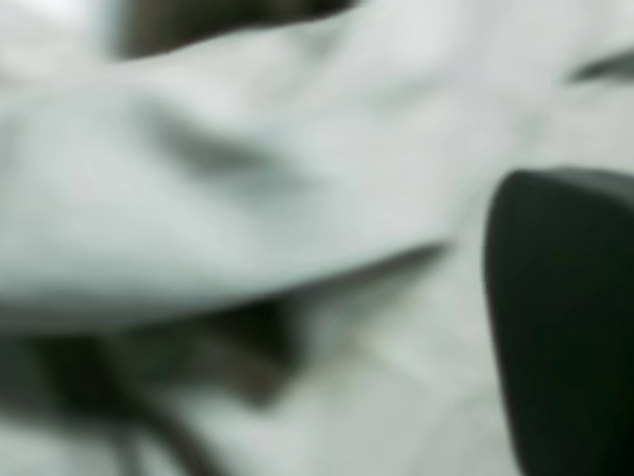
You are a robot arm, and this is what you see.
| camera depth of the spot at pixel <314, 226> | 17.3 centimeters |
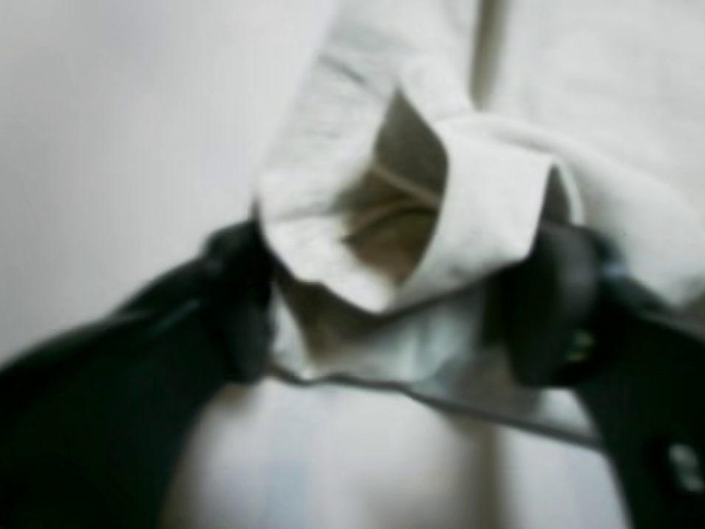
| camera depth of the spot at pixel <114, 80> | 14.0 centimeters |
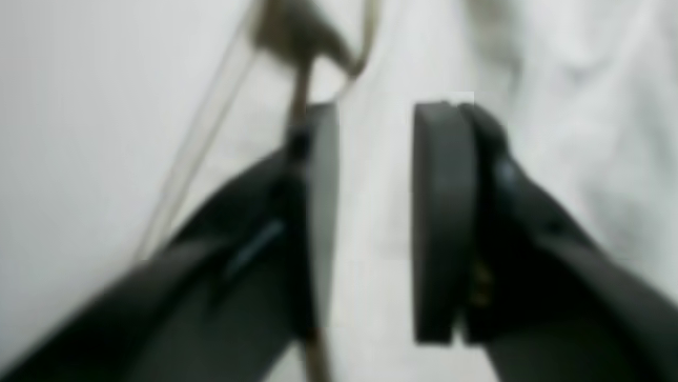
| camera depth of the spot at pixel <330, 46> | 19.6 centimeters |
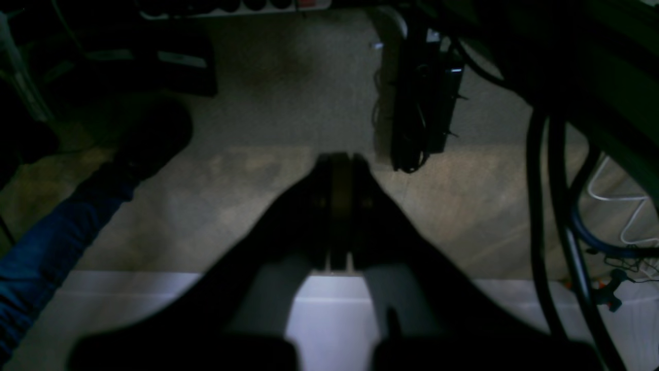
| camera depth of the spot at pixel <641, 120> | 12.8 centimeters |
